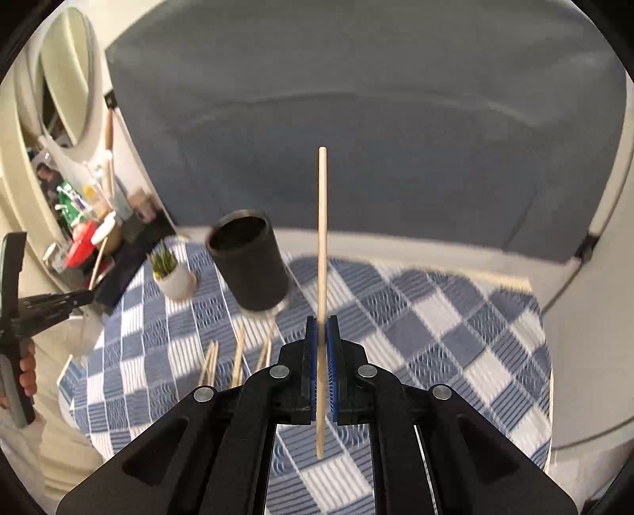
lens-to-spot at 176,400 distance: 32.7 centimetres
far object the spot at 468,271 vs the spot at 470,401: the spot at 468,271
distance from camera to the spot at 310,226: 55.0 centimetres
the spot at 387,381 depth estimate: 7.3 centimetres
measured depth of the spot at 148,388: 33.9 centimetres
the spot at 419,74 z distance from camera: 25.4 centimetres
